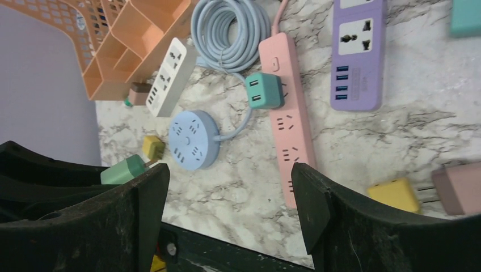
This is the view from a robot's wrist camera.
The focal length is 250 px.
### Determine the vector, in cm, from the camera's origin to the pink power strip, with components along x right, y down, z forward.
(6.1, -2.4, 31.8)

